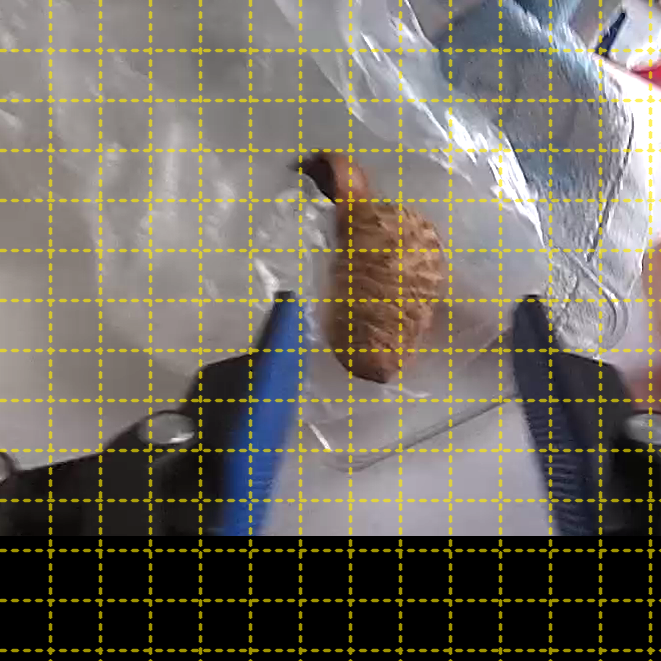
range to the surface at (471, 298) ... 16.0 cm
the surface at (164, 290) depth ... 15.2 cm
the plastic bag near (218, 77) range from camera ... 15.2 cm
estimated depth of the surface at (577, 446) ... 7.6 cm
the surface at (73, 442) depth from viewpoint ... 16.4 cm
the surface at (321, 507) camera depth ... 15.7 cm
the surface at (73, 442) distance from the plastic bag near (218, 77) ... 11.1 cm
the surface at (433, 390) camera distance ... 17.1 cm
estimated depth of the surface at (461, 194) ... 14.5 cm
